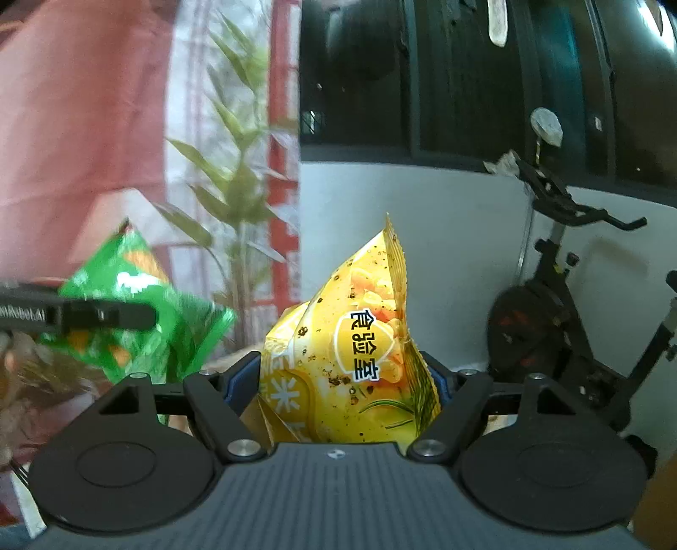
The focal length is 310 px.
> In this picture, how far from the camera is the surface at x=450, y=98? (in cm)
125.1cm.
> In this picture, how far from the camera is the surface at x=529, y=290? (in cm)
109.9cm.
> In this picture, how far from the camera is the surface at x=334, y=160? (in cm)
112.4cm.
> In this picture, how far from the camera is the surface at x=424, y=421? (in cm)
9.9cm.
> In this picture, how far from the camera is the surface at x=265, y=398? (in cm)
11.3cm.
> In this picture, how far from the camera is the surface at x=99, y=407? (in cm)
6.2cm.
